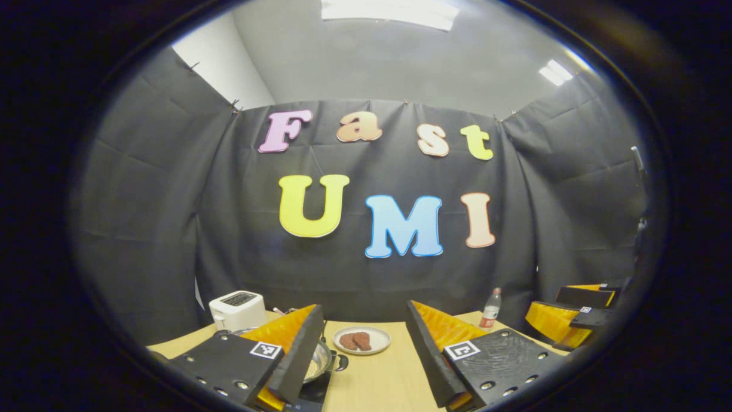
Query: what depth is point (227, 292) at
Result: Its depth is about 0.728 m.
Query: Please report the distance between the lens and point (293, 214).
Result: Its depth is about 0.873 m.
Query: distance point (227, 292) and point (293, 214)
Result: Roughly 0.634 m.
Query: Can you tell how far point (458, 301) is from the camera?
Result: Estimated at 0.776 m.
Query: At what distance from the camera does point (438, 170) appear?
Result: Approximately 0.987 m.
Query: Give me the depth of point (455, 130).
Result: The depth is 1.095 m.
